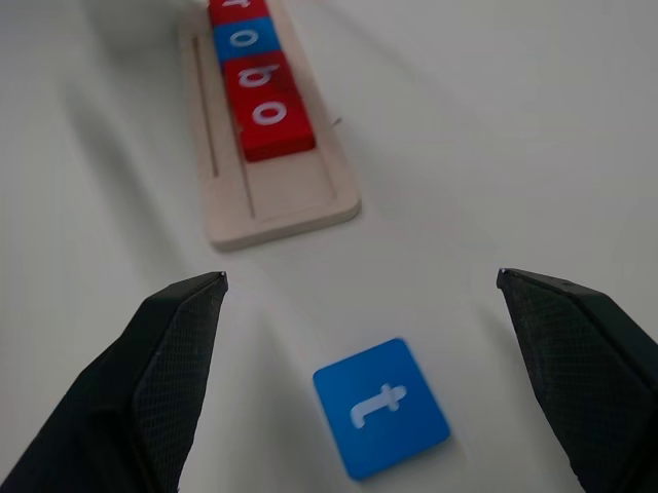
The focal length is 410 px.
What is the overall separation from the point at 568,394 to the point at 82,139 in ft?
0.719

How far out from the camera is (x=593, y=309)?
0.071 metres

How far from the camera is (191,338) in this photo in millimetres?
78

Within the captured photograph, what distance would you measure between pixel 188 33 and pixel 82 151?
9.3cm

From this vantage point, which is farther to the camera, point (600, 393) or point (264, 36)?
point (264, 36)

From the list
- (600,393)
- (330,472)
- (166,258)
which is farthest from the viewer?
(166,258)

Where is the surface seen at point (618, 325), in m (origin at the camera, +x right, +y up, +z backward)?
(0.050, -0.013, -0.068)

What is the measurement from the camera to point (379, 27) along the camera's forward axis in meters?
0.235

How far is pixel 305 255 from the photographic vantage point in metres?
0.162

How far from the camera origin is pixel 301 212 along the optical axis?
0.546 ft

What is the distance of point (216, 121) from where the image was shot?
192 millimetres

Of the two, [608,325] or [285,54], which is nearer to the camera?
[608,325]

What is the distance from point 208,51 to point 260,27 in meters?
0.032

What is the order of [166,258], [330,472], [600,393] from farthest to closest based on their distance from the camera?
[166,258], [330,472], [600,393]

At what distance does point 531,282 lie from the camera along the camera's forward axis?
0.091 meters

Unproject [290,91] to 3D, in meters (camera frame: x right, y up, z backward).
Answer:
(-0.016, 0.074, -0.195)

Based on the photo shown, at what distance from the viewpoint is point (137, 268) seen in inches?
6.33

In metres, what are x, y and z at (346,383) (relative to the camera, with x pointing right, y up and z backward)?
(0.007, -0.042, -0.123)

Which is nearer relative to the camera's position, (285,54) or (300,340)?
(300,340)

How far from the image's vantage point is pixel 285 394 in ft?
0.428

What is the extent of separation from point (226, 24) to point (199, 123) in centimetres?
7.5

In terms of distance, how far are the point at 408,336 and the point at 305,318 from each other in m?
0.037

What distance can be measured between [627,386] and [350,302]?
0.318 ft
